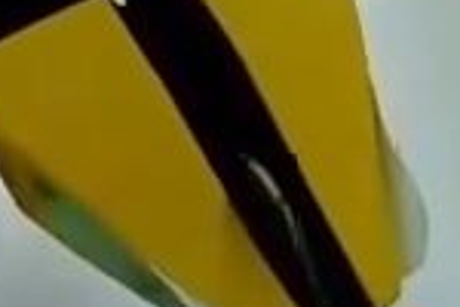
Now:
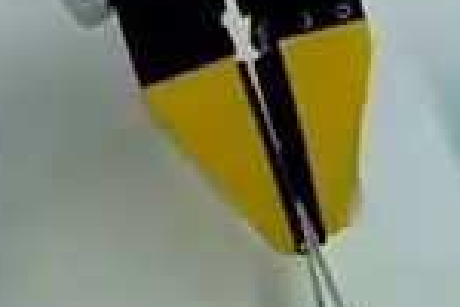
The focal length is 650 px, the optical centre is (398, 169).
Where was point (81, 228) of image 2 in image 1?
out of view
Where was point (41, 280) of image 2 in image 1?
out of view
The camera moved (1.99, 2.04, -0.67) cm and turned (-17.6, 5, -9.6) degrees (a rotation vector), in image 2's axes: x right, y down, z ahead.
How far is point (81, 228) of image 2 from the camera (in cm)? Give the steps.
Same point in image 1: out of view, so can't triangulate
Depth ≈ 16.2 cm
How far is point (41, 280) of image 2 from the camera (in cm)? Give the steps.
Same point in image 1: out of view, so can't triangulate
Depth ≈ 15.1 cm
